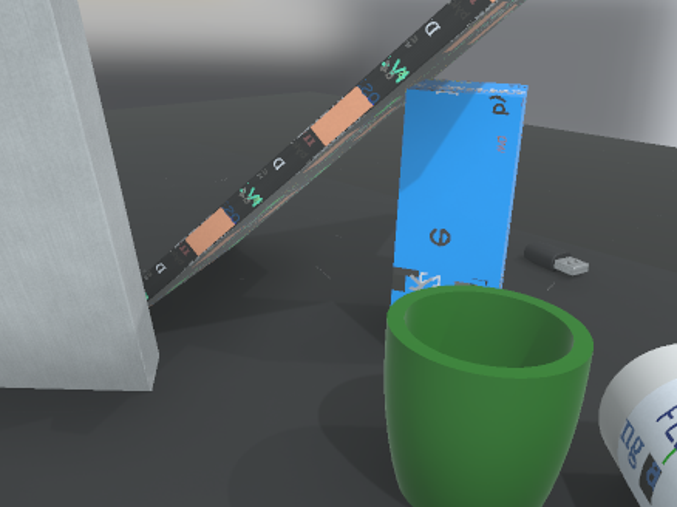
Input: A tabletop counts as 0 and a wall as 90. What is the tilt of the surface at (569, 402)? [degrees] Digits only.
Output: 88
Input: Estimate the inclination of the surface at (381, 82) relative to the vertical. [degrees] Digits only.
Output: 0
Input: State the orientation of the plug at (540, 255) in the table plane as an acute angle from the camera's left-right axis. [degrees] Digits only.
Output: 57
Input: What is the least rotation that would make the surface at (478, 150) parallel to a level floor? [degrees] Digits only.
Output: 90
